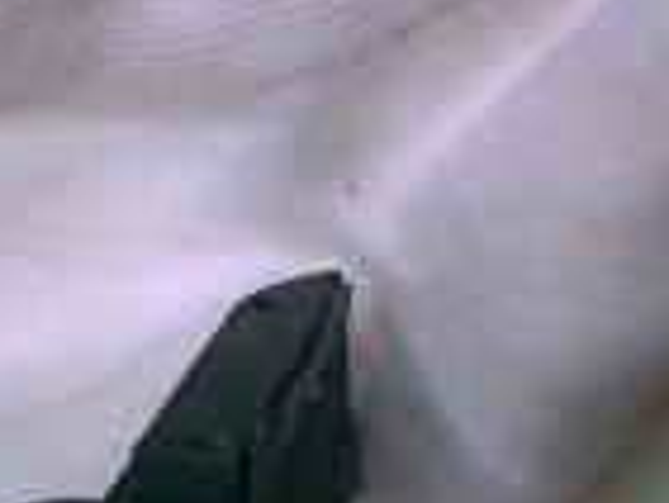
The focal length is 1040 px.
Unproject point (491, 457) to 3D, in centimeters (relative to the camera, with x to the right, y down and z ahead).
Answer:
(1.4, 1.8, 8.9)

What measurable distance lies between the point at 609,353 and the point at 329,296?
2.5cm

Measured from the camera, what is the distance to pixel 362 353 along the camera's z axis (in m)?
0.091

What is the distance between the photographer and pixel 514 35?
9.4 centimetres

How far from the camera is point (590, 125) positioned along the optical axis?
9.1cm

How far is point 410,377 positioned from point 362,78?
29 millimetres

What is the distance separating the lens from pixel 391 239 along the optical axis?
0.297 feet

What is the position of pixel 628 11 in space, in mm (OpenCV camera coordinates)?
(25, -20, 84)

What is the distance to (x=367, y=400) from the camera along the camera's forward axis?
90mm

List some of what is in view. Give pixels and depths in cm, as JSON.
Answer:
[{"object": "sock", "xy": [282, 173], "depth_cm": 9.5}]

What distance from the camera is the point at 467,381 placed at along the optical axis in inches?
3.39

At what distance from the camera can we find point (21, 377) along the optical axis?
9.8 centimetres

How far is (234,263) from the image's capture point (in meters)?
0.097
